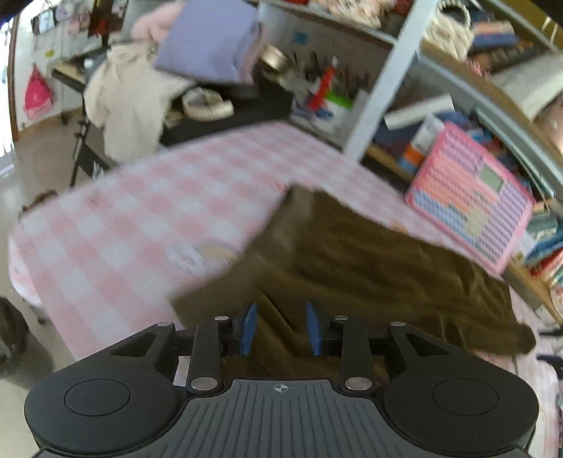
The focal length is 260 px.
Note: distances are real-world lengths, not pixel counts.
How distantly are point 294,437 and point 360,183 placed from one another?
48.5 centimetres

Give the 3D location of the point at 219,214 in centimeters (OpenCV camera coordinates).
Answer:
(-7.1, -3.2, 29.0)

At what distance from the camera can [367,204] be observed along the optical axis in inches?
16.80

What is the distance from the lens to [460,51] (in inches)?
12.70

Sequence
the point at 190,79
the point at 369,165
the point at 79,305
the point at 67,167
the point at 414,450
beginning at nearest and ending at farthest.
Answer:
1. the point at 414,450
2. the point at 79,305
3. the point at 190,79
4. the point at 369,165
5. the point at 67,167

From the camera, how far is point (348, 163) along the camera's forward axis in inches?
20.73

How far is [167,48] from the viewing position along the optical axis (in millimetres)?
350

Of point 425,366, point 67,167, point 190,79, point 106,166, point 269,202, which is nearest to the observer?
point 425,366

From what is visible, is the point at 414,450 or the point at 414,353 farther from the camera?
the point at 414,353

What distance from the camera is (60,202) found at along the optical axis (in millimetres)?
215

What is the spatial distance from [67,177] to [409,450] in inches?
67.95

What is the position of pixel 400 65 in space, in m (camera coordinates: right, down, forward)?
(0.232, -0.346, 0.390)

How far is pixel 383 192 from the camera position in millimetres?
489

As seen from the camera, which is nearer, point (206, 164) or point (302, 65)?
point (206, 164)

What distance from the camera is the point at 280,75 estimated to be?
58.8 cm

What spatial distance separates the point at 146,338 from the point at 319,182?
38.2 centimetres

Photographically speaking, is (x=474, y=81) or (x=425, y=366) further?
(x=474, y=81)

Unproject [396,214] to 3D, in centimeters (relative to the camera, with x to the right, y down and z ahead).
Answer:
(20.8, -5.1, 44.6)

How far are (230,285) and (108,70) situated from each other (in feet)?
1.789

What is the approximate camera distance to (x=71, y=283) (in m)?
0.170

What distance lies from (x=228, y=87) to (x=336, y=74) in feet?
1.205

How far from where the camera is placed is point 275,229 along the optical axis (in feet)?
0.957

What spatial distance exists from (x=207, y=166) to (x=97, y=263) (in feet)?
0.681
